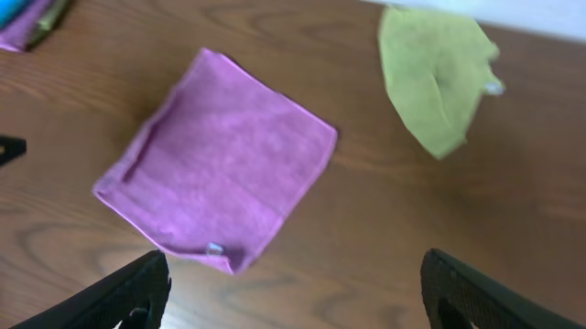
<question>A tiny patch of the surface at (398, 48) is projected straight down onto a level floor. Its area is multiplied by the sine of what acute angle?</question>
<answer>82 degrees</answer>
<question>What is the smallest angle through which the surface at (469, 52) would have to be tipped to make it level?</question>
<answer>21 degrees</answer>
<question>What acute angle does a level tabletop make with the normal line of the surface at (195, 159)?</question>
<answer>89 degrees</answer>
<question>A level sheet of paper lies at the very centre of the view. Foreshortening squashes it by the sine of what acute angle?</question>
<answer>72 degrees</answer>
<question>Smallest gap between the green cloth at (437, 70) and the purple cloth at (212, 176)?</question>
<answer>111 millimeters</answer>
